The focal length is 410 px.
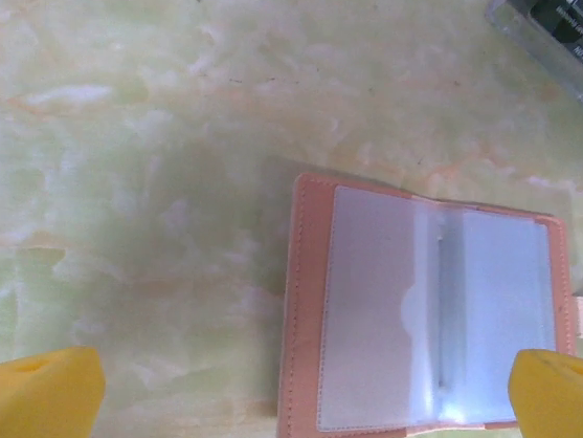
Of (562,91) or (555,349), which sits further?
(562,91)

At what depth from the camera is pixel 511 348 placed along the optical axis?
0.633ft

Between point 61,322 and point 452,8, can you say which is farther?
point 452,8

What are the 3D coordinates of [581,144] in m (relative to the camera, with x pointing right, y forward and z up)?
(0.174, 0.241, 0.045)

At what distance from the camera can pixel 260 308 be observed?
171 millimetres

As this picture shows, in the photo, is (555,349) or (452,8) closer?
(555,349)

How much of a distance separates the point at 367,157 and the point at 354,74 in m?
0.042

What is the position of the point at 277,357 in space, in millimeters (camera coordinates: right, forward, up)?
(-6, 171, -57)

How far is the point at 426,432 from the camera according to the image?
18.1cm

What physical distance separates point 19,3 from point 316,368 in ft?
0.606

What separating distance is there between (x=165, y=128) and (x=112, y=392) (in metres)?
0.104

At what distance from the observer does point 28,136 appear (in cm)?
15.6

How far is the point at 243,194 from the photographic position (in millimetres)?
177

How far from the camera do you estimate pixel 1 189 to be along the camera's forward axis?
15.1cm

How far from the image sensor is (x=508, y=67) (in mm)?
233

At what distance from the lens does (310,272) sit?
0.539 ft

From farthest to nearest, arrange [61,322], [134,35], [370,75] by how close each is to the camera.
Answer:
[370,75] → [134,35] → [61,322]

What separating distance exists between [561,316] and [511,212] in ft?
0.199

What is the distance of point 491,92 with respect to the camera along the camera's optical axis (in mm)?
226

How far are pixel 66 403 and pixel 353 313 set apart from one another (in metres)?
0.112

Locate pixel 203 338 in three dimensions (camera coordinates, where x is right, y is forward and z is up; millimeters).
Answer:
(-35, 163, -47)

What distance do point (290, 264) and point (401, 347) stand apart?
0.062 m

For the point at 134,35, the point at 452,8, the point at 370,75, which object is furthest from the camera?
the point at 452,8
